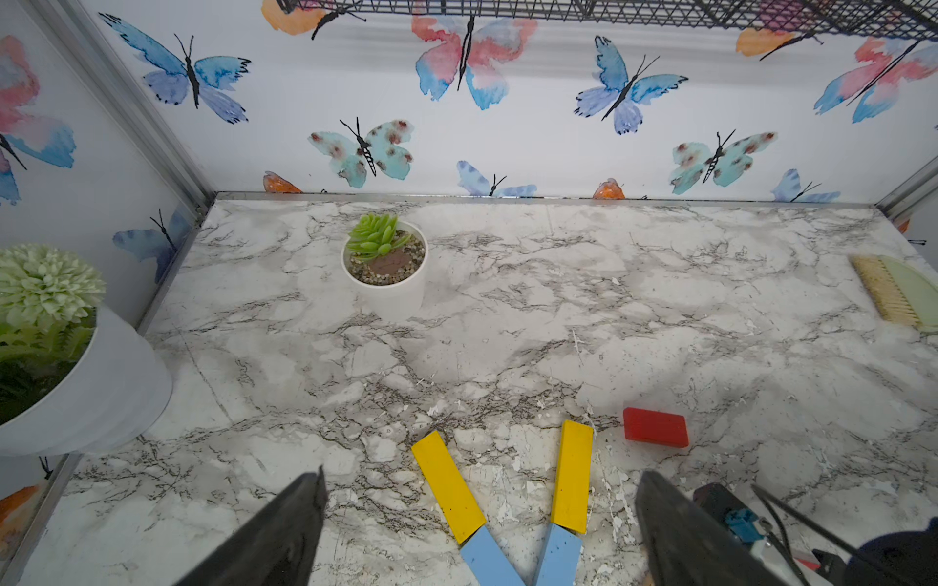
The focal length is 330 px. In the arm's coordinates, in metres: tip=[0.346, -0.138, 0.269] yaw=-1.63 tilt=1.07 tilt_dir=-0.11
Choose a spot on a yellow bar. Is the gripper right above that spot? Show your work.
Yellow bar: at (464, 515)
Going straight down, the gripper lands at: (449, 522)
Offset right in the image: about 0.013 m
Offset up in the image: about 0.005 m
Image right, in the arm's axes = (cos(yaw), sin(yaw)) = (cos(-1.63), sin(-1.63)) = (-0.059, -0.998)
Image up, in the arm's axes = (-sin(yaw), cos(yaw)) = (0.998, -0.059)
Move = offset right * image right + offset up * image up = 0.013 * (-0.059, -0.998) + 0.005 * (0.998, -0.059) = (0.004, -0.013) m
Target = tip + move = (0.346, -0.138) + (0.004, -0.013) = (0.350, -0.151) m
Length of the move = sqrt(0.004^2 + (-0.013)^2) = 0.014 m
Lined up (within 0.02 m)? 0.014 < 0.02, so yes
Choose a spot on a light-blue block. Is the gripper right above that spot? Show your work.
Light-blue block: at (558, 562)
Going straight down, the gripper lands at: (449, 522)
Offset right in the image: about 0.095 m
Offset up in the image: about -0.027 m
Image right, in the arm's axes = (cos(yaw), sin(yaw)) = (cos(-1.63), sin(-1.63)) = (-0.059, -0.998)
Image up, in the arm's axes = (-sin(yaw), cos(yaw)) = (0.998, -0.059)
Move = offset right * image right + offset up * image up = 0.095 * (-0.059, -0.998) + (-0.027) * (0.998, -0.059) = (-0.033, -0.093) m
Target = tip + move = (0.346, -0.138) + (-0.033, -0.093) = (0.313, -0.231) m
Length of the move = sqrt((-0.033)^2 + (-0.093)^2) = 0.099 m
Lined up (within 0.02 m)? 0.099 >= 0.02, so no
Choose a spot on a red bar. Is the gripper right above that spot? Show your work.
Red bar: at (650, 426)
Going straight down, the gripper lands at: (449, 522)
Offset right in the image: about 0.208 m
Offset up in the image: about 0.080 m
Image right, in the arm's axes = (cos(yaw), sin(yaw)) = (cos(-1.63), sin(-1.63)) = (-0.059, -0.998)
Image up, in the arm's axes = (-sin(yaw), cos(yaw)) = (0.998, -0.059)
Move = offset right * image right + offset up * image up = 0.208 * (-0.059, -0.998) + 0.080 * (0.998, -0.059) = (0.068, -0.212) m
Target = tip + move = (0.346, -0.138) + (0.068, -0.212) = (0.414, -0.350) m
Length of the move = sqrt(0.068^2 + (-0.212)^2) = 0.223 m
Lined up (within 0.02 m)? 0.223 >= 0.02, so no
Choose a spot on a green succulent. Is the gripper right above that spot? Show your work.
Green succulent: at (373, 240)
Going straight down, the gripper lands at: (449, 522)
Offset right in the image: about -0.089 m
Offset up in the image: about 0.220 m
Image right, in the arm's axes = (cos(yaw), sin(yaw)) = (cos(-1.63), sin(-1.63)) = (-0.059, -0.998)
Image up, in the arm's axes = (-sin(yaw), cos(yaw)) = (0.998, -0.059)
Move = offset right * image right + offset up * image up = -0.089 * (-0.059, -0.998) + 0.220 * (0.998, -0.059) = (0.225, 0.076) m
Target = tip + move = (0.346, -0.138) + (0.225, 0.076) = (0.571, -0.062) m
Length of the move = sqrt(0.225^2 + 0.076^2) = 0.237 m
Lined up (within 0.02 m)? 0.237 >= 0.02, so no
